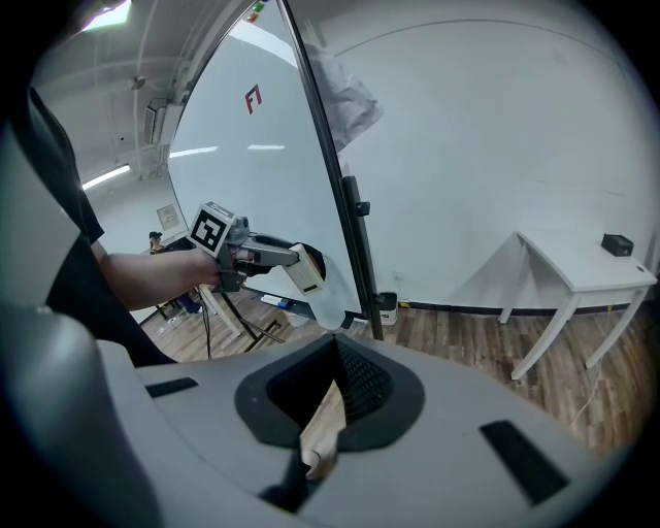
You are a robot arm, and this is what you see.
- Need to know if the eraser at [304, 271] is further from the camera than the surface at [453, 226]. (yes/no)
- No.
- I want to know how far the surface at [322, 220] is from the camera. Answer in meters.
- 0.308 meters.
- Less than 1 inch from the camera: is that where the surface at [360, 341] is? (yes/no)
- No.
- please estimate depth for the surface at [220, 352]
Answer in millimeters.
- 1409 millimeters.
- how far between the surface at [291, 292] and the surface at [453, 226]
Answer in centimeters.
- 108.6 centimeters.
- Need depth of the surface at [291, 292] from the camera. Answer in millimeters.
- 499 millimeters.
